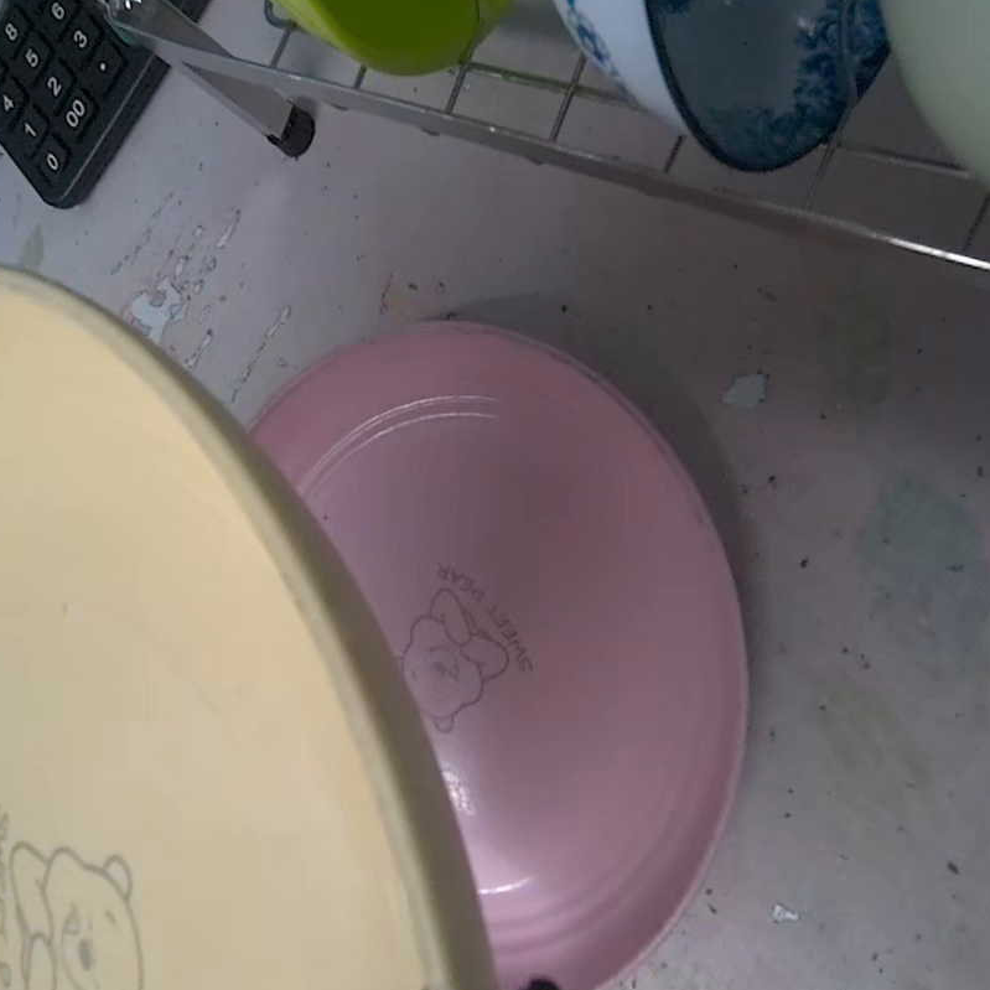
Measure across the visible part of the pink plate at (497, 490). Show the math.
True size ≈ 17.6 cm
Edges: (415, 329), (677, 914)
Size in pixels = √((677 - 415)² + (914 - 329)²) = 641 px
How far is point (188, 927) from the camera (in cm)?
13.7
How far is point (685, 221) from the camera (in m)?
0.249
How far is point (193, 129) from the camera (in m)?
0.341
